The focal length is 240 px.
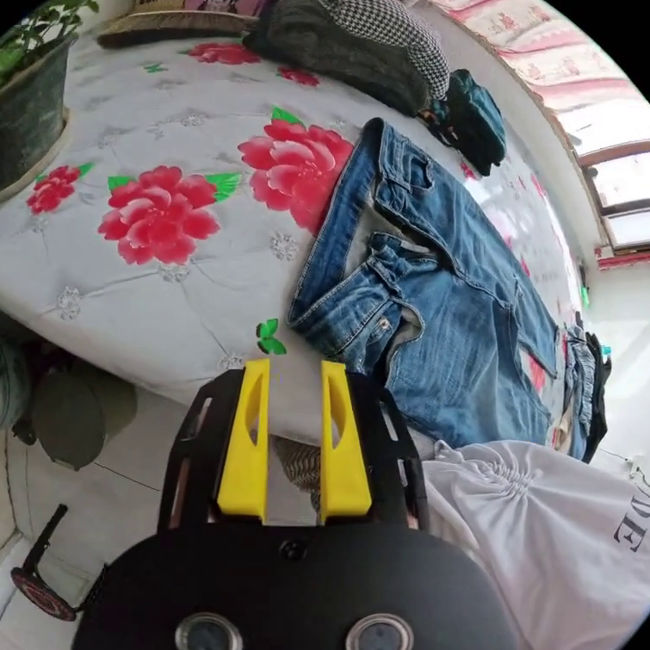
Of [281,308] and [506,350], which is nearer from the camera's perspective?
[281,308]

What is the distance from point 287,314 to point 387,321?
4.48 inches

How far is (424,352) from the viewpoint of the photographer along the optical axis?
1.022ft

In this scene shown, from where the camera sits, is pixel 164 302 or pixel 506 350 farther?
pixel 506 350

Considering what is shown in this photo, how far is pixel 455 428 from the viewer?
0.344 metres

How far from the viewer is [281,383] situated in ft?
0.827

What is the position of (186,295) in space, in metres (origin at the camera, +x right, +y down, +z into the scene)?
(-0.140, -0.034, 0.222)

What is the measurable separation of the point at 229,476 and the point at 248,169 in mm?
341

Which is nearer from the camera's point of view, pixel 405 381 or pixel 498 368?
pixel 405 381

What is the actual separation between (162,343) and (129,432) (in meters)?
1.021

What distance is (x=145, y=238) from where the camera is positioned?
0.210 m

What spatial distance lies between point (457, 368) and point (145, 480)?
128.3 cm

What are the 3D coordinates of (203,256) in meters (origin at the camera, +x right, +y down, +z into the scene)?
(-0.128, -0.078, 0.238)

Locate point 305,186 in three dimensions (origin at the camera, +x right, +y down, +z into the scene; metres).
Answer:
(-0.023, -0.192, 0.309)

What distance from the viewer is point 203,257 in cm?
23.8

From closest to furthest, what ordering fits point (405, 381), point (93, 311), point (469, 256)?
point (93, 311) < point (405, 381) < point (469, 256)

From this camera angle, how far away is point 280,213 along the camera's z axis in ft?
0.944

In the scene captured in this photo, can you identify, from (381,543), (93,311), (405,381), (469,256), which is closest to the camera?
(381,543)

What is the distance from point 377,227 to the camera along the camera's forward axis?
0.303 metres

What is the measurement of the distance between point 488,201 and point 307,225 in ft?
2.130

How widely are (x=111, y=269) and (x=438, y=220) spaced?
47.8cm

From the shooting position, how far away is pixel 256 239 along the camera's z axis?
0.883 ft

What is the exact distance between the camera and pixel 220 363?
0.748 ft
